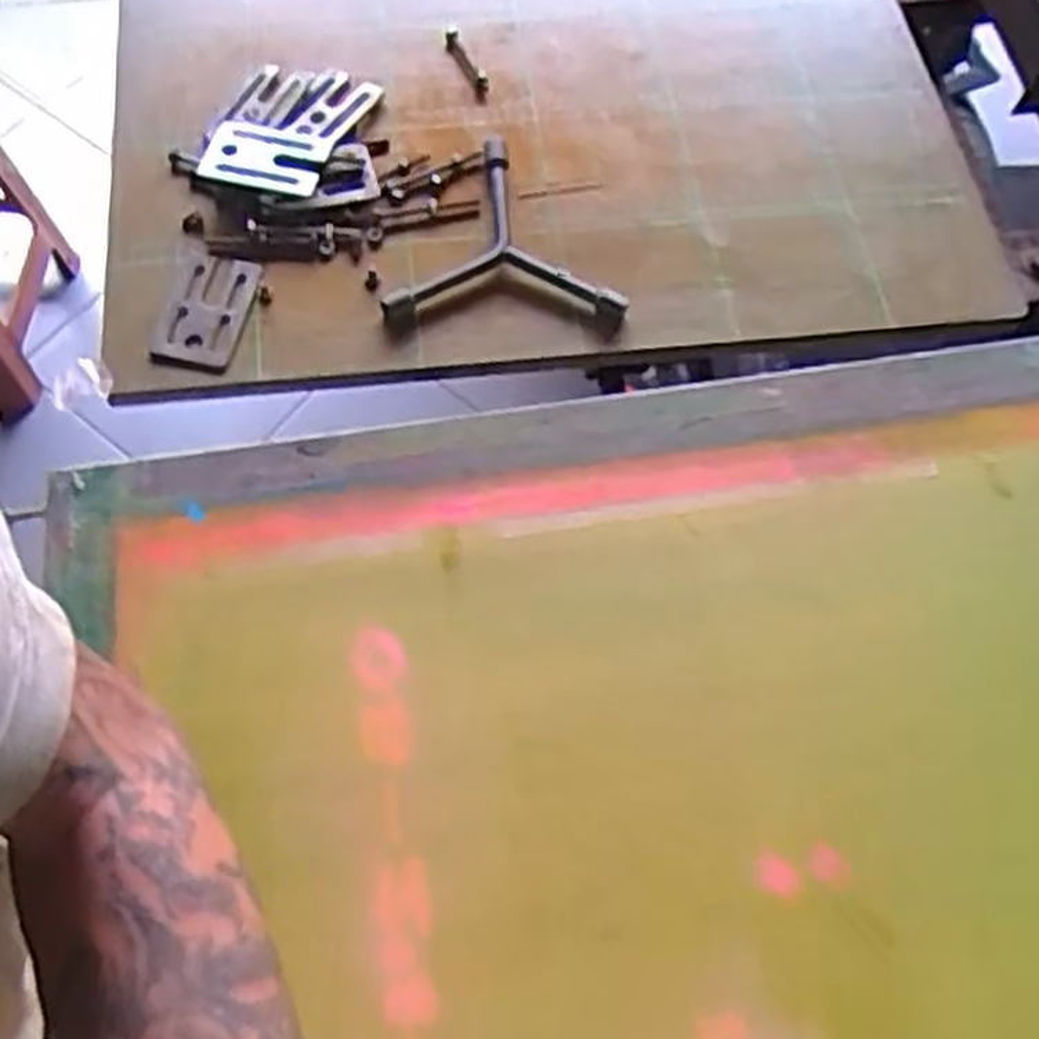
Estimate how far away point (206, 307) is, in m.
0.707
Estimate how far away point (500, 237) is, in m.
0.725
